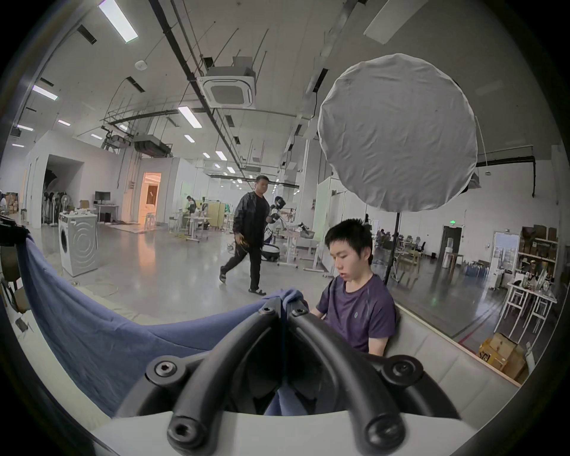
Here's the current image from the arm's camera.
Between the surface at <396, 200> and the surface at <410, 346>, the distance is 71.9 cm.
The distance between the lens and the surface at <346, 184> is 91.9 cm.
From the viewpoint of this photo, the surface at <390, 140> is 61.3 cm away.
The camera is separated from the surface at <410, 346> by 42.8 cm.
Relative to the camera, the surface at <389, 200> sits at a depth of 80.4 cm.
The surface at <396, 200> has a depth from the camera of 77.9 cm.
